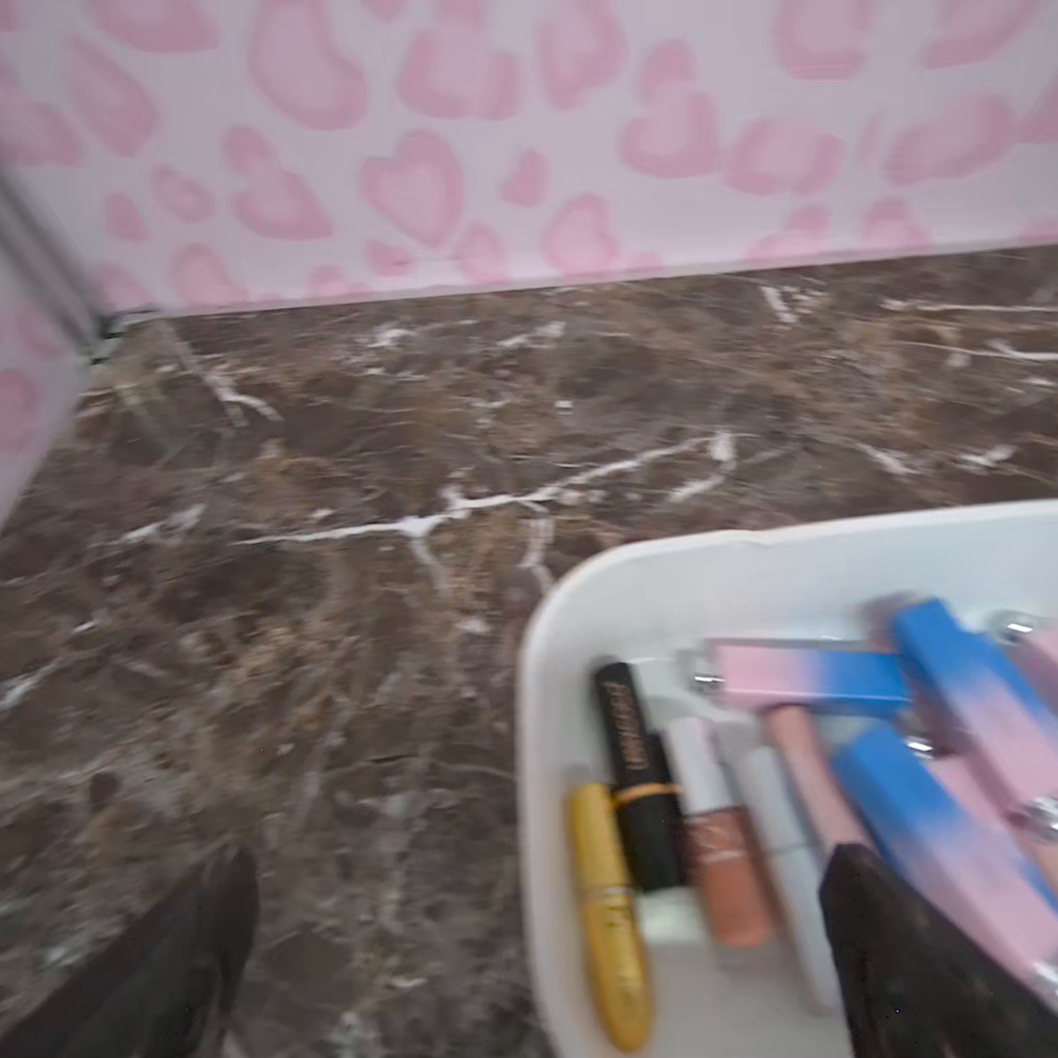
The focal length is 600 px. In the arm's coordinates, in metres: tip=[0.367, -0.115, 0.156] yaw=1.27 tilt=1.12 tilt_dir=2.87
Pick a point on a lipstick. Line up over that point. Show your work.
Lipstick: pixel (646, 797)
Going straight down, the gripper lands at: (571, 940)
Offset right in the image ≈ 0.029 m
Offset up in the image ≈ 0.042 m
Image right, in the arm's axes = (cos(yaw), sin(yaw)) = (cos(1.27), sin(1.27)) = (0.296, 0.955)
Image up, in the arm's axes = (-sin(yaw), cos(yaw)) = (-0.955, 0.296)
Move = offset right · image right + offset up · image up = 0.029 · (0.296, 0.955) + 0.042 · (-0.955, 0.296) = (-0.032, 0.040) m
Target = tip + move = (0.367, -0.115) + (-0.032, 0.040) = (0.335, -0.075) m
Distance to move = √((-0.032)² + 0.040²) = 0.051 m
Lined up already (within 0.02 m)? 0.051 ≥ 0.02, so no
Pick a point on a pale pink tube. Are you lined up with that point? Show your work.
Pale pink tube: pixel (831, 805)
Going straight down, the gripper lands at: (571, 940)
Offset right in the image ≈ 0.095 m
Offset up in the image ≈ 0.039 m
Image right, in the arm's axes = (cos(yaw), sin(yaw)) = (cos(1.27), sin(1.27)) = (0.296, 0.955)
Image up, in the arm's axes = (-sin(yaw), cos(yaw)) = (-0.955, 0.296)
Move = offset right · image right + offset up · image up = 0.095 · (0.296, 0.955) + 0.039 · (-0.955, 0.296) = (-0.009, 0.102) m
Target = tip + move = (0.367, -0.115) + (-0.009, 0.102) = (0.358, -0.013) m
Distance to move = √((-0.009)² + 0.102²) = 0.102 m
Lined up (within 0.02 m)? 0.102 ≥ 0.02, so no
